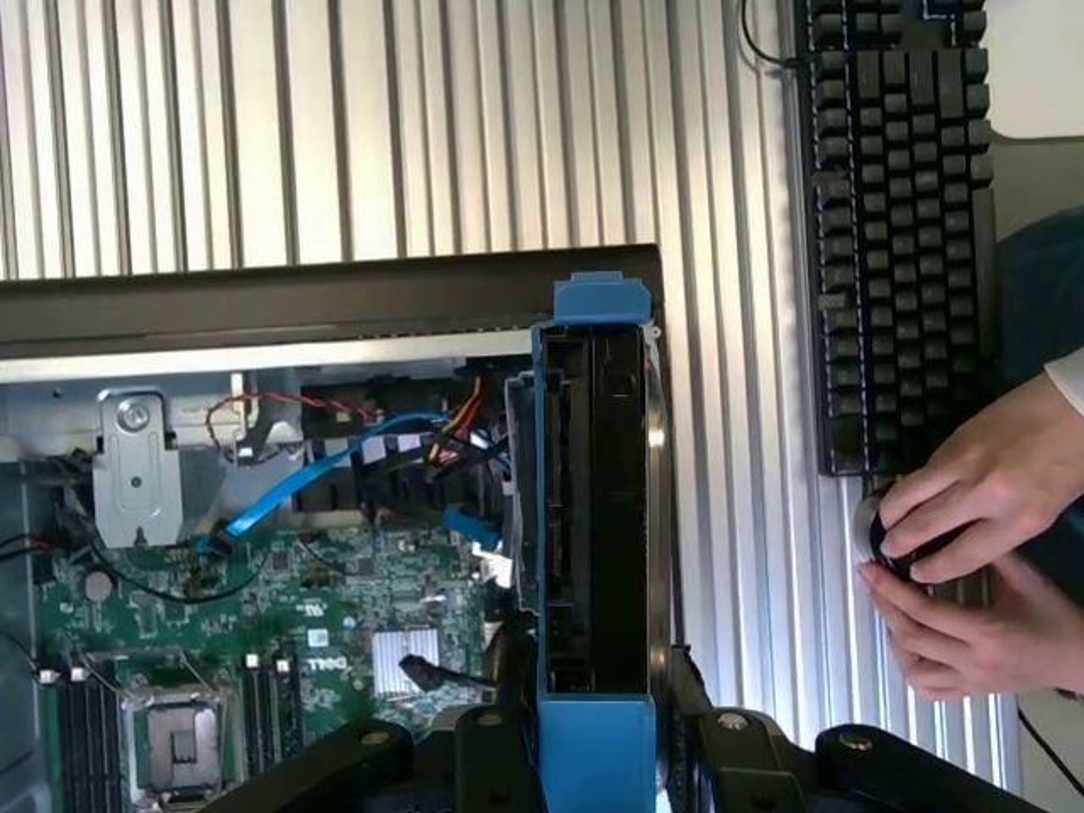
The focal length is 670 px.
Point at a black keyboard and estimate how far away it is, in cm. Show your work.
Pixel: (898, 136)
Edge pixels: (810, 239), (992, 228)
Apparent span = sqrt((992 - 810)^2 + (239 - 228)^2) = 182 px
Physical span ≈ 12.1 cm
Depth = focal length * physical span / apparent span = 670 * 12.1 / 182 = 44.5 cm
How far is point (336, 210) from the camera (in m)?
0.477
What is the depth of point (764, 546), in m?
0.481
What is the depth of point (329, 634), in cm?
45.5
